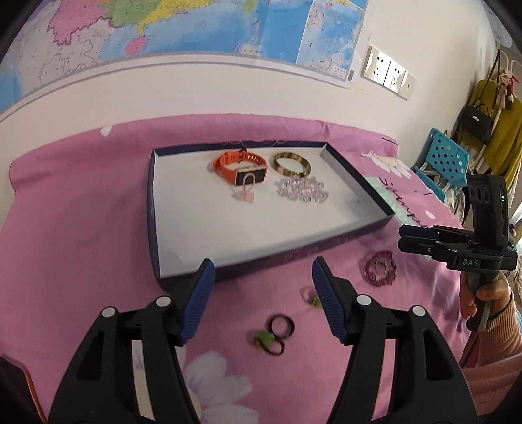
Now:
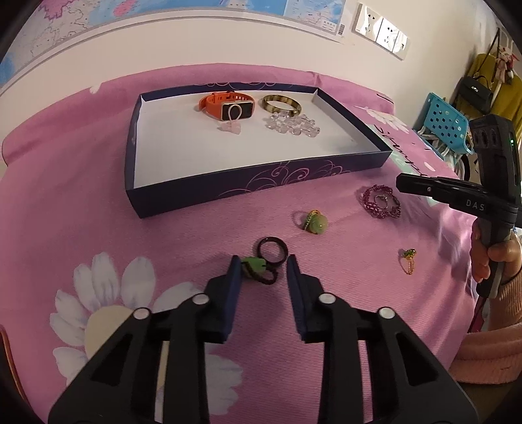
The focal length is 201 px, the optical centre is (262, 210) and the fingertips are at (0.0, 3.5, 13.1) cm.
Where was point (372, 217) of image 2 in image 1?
[370, 287]
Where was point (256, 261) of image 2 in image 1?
[267, 336]
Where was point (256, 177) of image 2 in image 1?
[272, 261]
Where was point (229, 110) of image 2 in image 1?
[244, 180]
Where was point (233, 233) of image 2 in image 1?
[251, 310]
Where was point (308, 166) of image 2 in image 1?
[317, 245]
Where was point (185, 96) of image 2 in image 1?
[199, 153]
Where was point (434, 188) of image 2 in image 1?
[434, 248]
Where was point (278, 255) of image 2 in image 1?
[285, 330]
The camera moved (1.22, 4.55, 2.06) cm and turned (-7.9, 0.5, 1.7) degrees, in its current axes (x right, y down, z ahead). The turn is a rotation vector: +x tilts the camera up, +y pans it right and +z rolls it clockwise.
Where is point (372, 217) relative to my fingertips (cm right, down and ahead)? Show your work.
In image 1: (370, 287)
Lens distortion: too large to triangulate
Estimated depth ≈ 17.9 cm
Right of the camera ≈ 10.9 cm
Down from the camera ≈ 0.7 cm
From the fingertips = (right, down, depth) - fingertips = (10.9, 0.7, 17.9) - (0.0, 3.5, 13.1) = (10.9, -2.8, 4.8) cm
Is that point where the fingertips would close? no
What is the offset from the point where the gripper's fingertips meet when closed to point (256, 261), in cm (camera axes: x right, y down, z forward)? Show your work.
In image 1: (267, 336)
Lens distortion: too large to triangulate
Estimated depth ≈ 12.5 cm
Right of the camera = (x - centre x) × depth / focal length = (256 - 262) × 12.5 / 201 = -0.4 cm
Down from the camera = (y - centre y) × depth / focal length = (261 - 210) × 12.5 / 201 = 3.2 cm
From the fingertips = (right, down, depth) - fingertips = (-0.4, 3.2, 12.5) - (0.0, 3.5, 13.1) = (-0.4, -0.3, -0.6) cm
Is that point where the fingertips would close? yes
